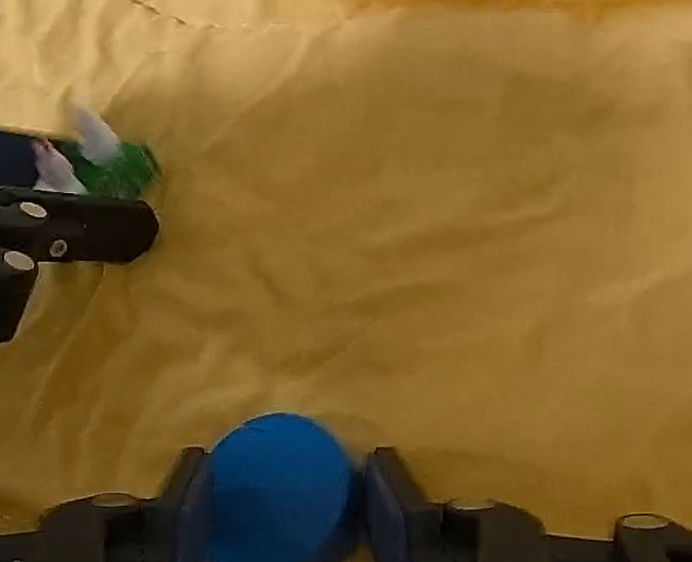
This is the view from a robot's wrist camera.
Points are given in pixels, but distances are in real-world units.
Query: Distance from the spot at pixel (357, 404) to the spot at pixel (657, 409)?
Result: 68mm
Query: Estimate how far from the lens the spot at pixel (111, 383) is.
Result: 197mm
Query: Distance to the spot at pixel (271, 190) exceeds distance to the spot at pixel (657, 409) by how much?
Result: 60mm
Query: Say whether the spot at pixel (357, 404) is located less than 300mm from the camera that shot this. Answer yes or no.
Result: yes
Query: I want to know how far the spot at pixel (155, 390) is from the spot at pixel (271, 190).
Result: 65mm
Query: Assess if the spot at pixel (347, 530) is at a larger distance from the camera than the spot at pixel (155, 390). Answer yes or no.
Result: no
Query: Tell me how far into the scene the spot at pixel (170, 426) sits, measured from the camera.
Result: 186mm
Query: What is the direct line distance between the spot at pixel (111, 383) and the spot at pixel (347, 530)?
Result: 82mm
